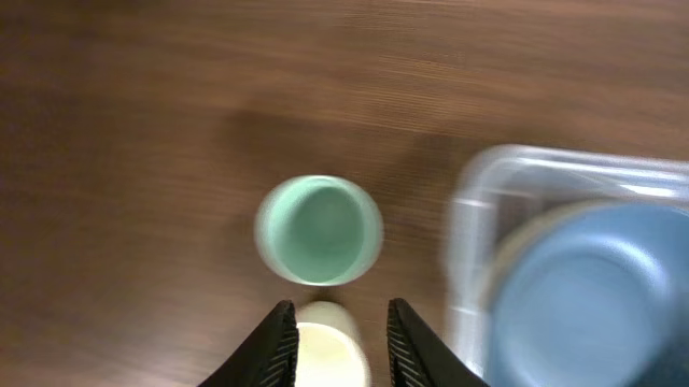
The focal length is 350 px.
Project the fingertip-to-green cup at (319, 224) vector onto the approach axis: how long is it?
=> 20.3 centimeters
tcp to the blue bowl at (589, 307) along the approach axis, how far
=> 14.1 centimeters
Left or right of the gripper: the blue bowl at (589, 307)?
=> right
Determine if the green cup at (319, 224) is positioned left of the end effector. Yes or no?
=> yes
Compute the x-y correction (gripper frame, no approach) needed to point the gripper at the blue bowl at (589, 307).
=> right by 19.8 centimeters; down by 13.4 centimeters
